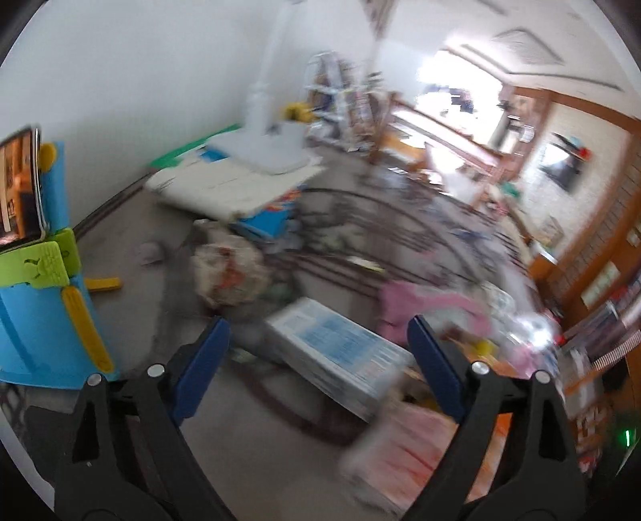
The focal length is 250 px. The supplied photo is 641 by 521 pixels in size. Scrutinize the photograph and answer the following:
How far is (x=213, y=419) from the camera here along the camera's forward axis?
15.6 cm

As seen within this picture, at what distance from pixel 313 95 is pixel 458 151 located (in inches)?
26.08

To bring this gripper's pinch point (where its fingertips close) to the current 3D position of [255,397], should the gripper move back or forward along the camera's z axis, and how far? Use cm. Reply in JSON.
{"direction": "forward", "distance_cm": 5.1}

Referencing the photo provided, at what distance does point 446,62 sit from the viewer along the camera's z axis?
3.24 metres

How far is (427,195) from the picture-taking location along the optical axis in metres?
0.58

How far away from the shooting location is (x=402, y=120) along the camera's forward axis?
0.61 m

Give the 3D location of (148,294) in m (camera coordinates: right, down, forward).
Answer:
(-0.183, 0.046, 0.216)

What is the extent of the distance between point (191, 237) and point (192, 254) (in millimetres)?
31

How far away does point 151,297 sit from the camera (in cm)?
21.5

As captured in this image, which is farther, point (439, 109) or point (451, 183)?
point (439, 109)

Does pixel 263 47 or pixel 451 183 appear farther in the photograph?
pixel 451 183

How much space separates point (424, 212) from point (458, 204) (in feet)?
0.67

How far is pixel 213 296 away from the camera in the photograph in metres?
0.21

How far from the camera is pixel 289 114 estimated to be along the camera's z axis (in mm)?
410

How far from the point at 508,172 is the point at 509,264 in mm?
3999

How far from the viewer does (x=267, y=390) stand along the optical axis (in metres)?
0.19

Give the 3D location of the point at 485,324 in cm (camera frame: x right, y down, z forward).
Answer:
(19.6, 8.6, 23.4)

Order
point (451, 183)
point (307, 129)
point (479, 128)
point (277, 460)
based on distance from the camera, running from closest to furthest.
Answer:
1. point (277, 460)
2. point (307, 129)
3. point (451, 183)
4. point (479, 128)

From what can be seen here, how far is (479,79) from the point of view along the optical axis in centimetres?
323.3

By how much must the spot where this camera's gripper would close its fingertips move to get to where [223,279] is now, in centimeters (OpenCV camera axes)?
(-8.4, -1.0, 7.5)

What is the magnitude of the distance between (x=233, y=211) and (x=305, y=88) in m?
0.90

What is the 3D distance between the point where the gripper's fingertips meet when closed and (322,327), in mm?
62

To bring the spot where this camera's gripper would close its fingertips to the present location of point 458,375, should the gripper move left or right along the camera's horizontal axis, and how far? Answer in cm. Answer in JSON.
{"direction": "right", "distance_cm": 4.7}

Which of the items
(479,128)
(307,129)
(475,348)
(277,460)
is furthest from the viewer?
(479,128)

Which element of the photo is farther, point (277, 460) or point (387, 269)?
point (387, 269)

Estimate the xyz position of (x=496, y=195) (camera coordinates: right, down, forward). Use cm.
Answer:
(263.0, -83.3, 289.9)

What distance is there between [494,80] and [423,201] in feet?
17.65
